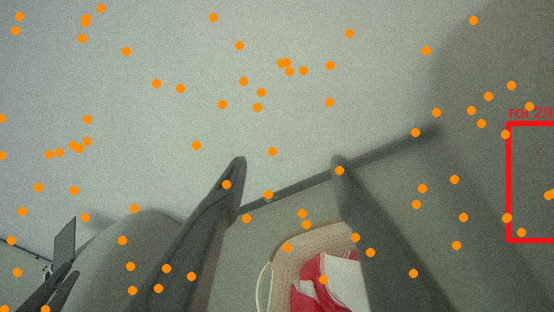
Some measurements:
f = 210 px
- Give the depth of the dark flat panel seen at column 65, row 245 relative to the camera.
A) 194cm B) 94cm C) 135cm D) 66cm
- B)
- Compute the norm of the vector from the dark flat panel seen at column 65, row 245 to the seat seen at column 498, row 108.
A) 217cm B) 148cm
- B)
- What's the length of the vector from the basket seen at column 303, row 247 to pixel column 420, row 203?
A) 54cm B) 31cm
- B)
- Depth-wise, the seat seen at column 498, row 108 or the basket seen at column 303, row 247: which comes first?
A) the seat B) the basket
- A)
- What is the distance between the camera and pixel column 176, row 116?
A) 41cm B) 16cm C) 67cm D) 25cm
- C)
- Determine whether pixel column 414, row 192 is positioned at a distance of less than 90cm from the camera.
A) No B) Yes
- B)
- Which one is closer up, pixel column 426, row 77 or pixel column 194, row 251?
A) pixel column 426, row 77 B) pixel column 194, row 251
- B)
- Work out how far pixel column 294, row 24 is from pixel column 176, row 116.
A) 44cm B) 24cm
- A)
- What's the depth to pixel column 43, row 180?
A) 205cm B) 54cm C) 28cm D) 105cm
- D)
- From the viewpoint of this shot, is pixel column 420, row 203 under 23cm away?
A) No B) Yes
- A)
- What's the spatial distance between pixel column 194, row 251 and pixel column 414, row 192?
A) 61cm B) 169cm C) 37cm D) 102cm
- A)
